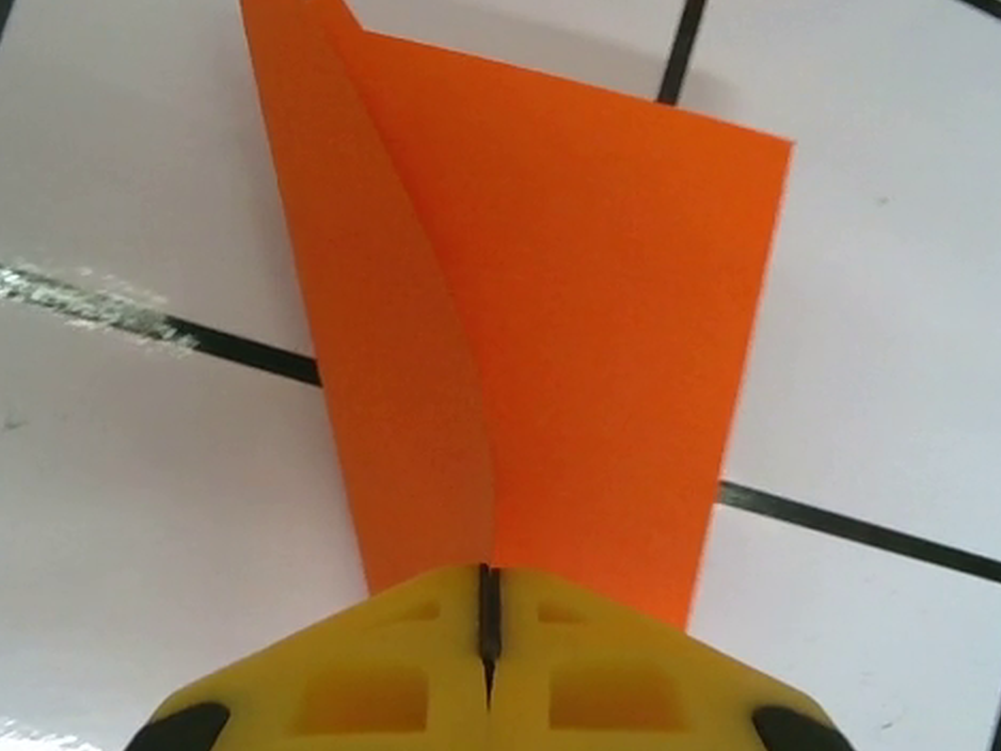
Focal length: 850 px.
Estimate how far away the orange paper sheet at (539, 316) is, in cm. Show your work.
Actual span ≈ 7.0 cm
Opposite edges: (297, 264), (743, 361)
Span in pixels = sqrt((743 - 297)^2 + (361 - 264)^2) = 456 px
Distance = focal length * actual span / span in pixels = 850 * 7.0 / 456 = 13.0 cm
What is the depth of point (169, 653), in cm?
12.3
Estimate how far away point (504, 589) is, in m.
0.084
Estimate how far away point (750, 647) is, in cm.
14.5
